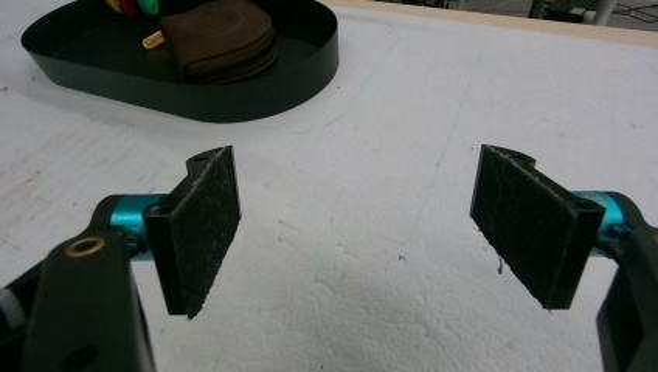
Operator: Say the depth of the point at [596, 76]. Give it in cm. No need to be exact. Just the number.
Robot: 24
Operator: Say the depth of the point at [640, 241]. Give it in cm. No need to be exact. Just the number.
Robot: 7
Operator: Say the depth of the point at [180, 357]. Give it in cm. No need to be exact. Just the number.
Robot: 13
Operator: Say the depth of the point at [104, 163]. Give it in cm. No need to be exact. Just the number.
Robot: 22
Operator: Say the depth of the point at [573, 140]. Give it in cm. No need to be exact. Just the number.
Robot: 20
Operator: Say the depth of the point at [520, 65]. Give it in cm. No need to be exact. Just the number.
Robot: 26
